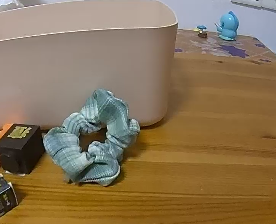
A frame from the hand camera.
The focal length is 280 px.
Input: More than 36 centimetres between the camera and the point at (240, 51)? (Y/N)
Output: Y
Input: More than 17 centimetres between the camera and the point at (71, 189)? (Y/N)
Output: Y
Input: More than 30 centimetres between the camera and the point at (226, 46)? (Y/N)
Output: Y
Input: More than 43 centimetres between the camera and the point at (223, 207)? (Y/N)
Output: N
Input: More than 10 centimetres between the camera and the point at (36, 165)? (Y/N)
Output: Y
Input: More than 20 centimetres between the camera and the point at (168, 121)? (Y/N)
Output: Y
